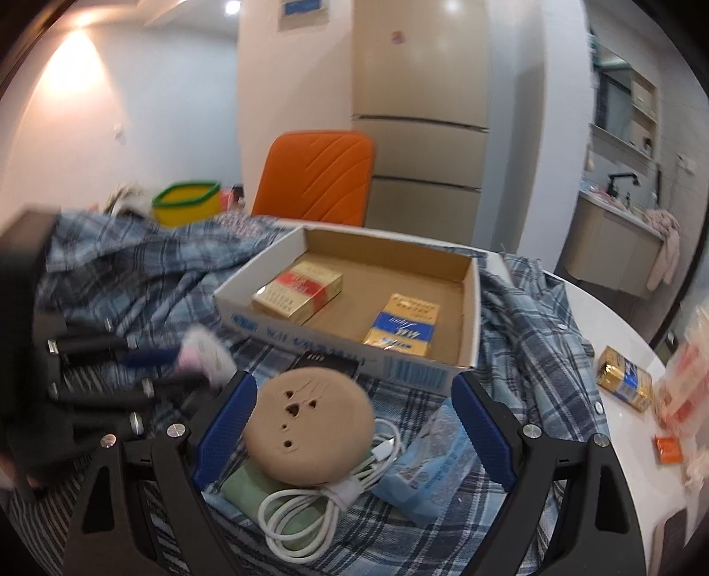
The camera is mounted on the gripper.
| the spot at pixel column 422, row 417 camera depth | 189 millimeters |
| depth at the spot at pixel column 550, row 234 | 971 millimeters |
| the spot at pixel column 220, row 108/the spot at pixel column 337, row 121 closer to camera | The spot at pixel column 337, row 121 |
